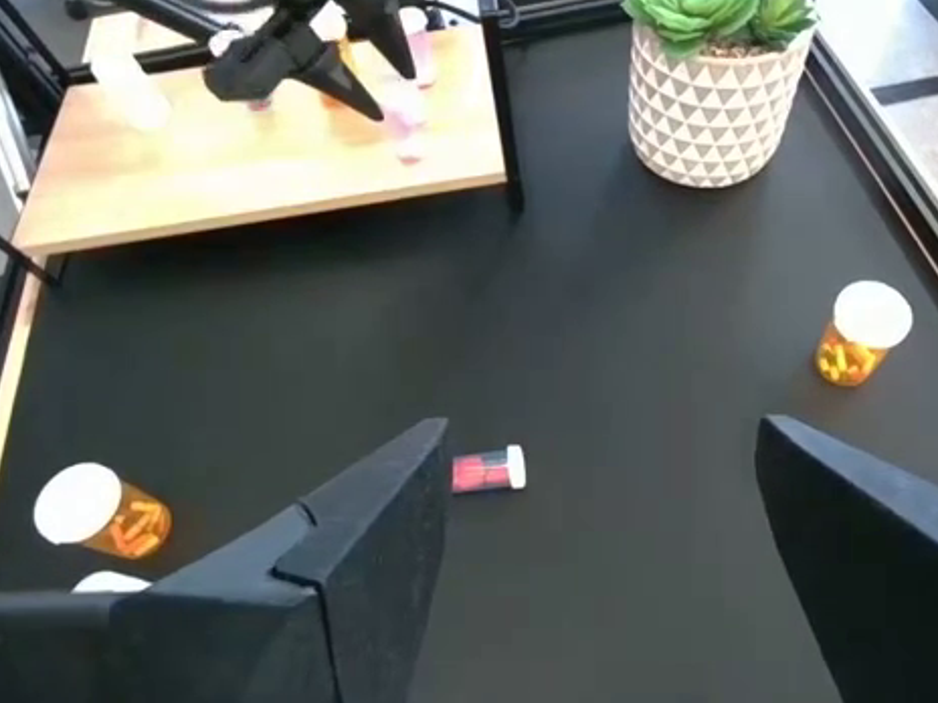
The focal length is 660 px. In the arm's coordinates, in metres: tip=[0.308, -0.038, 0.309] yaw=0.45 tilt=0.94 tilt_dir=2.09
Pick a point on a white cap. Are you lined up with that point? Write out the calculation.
White cap: pixel (79, 497)
Where the gripper would land if it went straight down: (628, 678)
Offset right in the image ≈ -0.309 m
Offset up in the image ≈ 0.085 m
Image right, in the arm's axes = (cos(yaw), sin(yaw)) = (cos(0.45), sin(0.45)) = (0.900, 0.435)
Image up, in the arm's axes = (-sin(yaw), cos(yaw)) = (-0.435, 0.900)
Move = offset right × image right + offset up × image up = -0.309 × (0.900, 0.435) + 0.085 × (-0.435, 0.900) = (-0.315, -0.058) m
New position = tip + move = (0.308, -0.038) + (-0.315, -0.058) = (-0.007, -0.096) m
Length of the move = √((-0.315)² + (-0.058)²) = 0.320 m
Lined up (within 0.02 m)? 0.320 ≥ 0.02, so no
